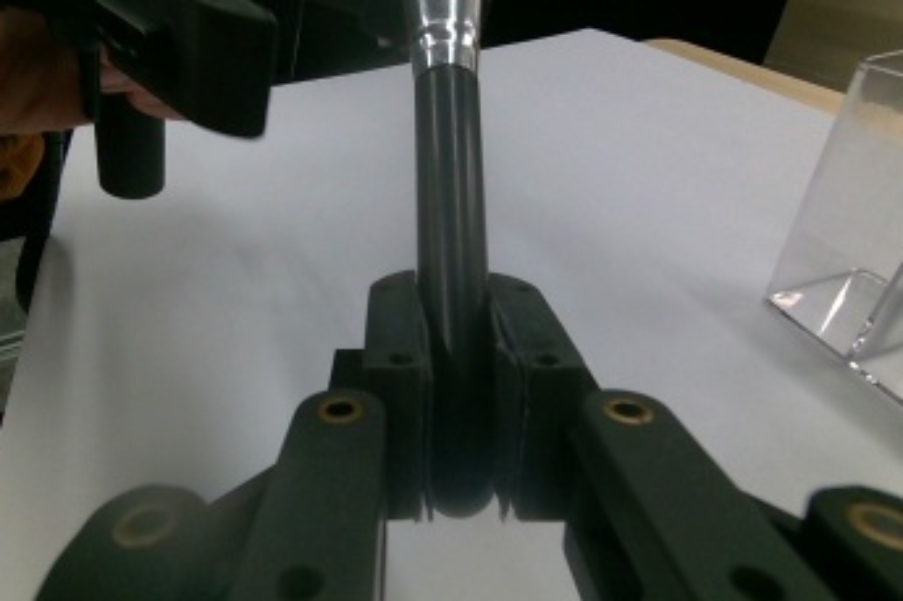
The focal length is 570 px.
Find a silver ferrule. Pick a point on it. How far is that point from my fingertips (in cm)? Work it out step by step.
Where the fingertips would meet: at (442, 328), depth ≈ 11.2 cm
Silver ferrule: at (434, 35), depth ≈ 9.5 cm
Forward = object depth − fingertip depth = 9.5 − 11.2 = -1.7 cm
Right of the fingertips ≈ -0.3 cm
Down from the fingertips ≈ -5.0 cm
Total distance = √(forward² + right² + down²) = √((-1.7)² + (-0.3)² + (-5.0)²) = 5.3 cm
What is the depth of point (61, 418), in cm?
21.5
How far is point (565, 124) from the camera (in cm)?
39.7
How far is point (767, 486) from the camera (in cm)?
17.5
